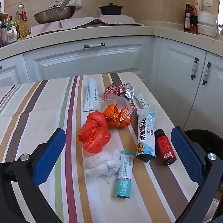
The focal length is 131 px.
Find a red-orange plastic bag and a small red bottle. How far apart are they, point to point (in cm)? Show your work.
Red-orange plastic bag: pixel (94, 133), depth ≈ 20.5 cm
Small red bottle: pixel (165, 147), depth ≈ 19.6 cm
Offset in the image plane ≈ 12.1 cm
Depth offset = 20.5 - 19.6 = 0.9 cm
Straight-line distance = √(offset in the image plane² + depth offset²) = √(12.1² + 0.9²) = 12.1 cm
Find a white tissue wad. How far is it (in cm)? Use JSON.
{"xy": [103, 165], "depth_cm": 16.2}
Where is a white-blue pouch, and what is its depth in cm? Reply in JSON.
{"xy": [146, 135], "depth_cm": 21.5}
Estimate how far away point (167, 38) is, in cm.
69.7
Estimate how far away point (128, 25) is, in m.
0.714
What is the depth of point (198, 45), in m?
0.499
